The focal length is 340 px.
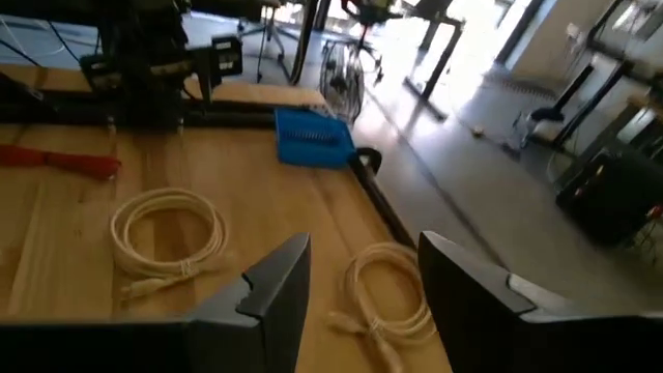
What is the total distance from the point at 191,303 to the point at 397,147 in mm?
2253

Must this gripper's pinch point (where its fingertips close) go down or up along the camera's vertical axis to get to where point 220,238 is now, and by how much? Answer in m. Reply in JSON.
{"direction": "down", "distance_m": 0.053}

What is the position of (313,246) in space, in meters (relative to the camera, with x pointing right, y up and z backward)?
(-0.039, -0.091, -0.524)

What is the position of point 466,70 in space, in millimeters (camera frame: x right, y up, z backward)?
(1708, 1559, -4462)

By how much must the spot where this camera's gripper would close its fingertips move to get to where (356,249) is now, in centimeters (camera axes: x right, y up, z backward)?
(1.9, -8.1, -43.5)

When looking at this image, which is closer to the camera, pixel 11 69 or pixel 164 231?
pixel 164 231

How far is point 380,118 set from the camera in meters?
2.775

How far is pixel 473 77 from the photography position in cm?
439.6

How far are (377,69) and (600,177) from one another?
2153mm

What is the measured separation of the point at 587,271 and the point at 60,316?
8.522 ft

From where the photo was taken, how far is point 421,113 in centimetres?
311.0

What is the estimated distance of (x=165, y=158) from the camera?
1.843 ft

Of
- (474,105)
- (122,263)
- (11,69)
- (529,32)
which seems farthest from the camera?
(529,32)

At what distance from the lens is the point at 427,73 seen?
3932 mm

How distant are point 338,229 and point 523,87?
516.8 cm

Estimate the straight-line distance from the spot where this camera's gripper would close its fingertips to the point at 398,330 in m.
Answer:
0.374

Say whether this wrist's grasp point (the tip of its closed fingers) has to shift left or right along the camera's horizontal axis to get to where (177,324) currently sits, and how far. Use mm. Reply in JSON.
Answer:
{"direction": "left", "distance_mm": 27}

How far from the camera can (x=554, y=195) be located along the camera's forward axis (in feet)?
8.934

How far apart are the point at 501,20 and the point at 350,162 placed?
499.5 cm

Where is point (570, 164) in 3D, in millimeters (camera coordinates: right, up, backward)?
(2178, 222, -3132)

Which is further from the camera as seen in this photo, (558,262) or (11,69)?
(558,262)

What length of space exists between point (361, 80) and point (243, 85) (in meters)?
2.069

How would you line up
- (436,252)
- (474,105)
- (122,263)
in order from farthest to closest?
(474,105)
(122,263)
(436,252)

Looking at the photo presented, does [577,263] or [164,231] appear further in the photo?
[577,263]

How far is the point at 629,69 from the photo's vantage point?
8.680 feet

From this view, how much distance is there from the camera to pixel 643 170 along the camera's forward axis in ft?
7.419

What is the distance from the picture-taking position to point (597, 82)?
3.078 metres
